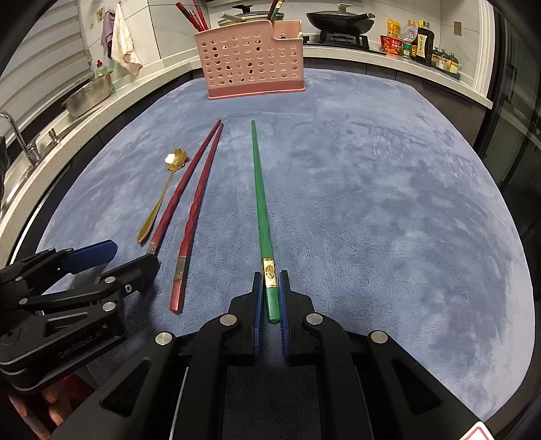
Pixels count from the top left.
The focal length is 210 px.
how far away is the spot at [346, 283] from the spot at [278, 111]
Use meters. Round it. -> It comes to 0.25 m.
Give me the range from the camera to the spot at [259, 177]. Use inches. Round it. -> It's about 7 in away.
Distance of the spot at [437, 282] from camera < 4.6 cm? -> No
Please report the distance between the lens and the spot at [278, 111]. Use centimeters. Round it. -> Around 27 cm.
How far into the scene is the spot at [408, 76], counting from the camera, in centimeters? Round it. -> That's 50 cm.
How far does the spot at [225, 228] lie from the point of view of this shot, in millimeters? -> Approximately 154 mm.
